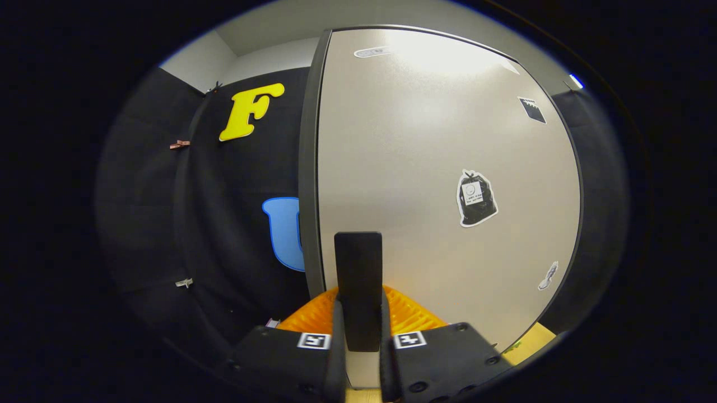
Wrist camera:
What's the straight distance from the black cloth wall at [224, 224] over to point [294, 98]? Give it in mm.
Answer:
Taking depth into account, the black cloth wall at [224, 224] and point [294, 98] are 600 millimeters apart.
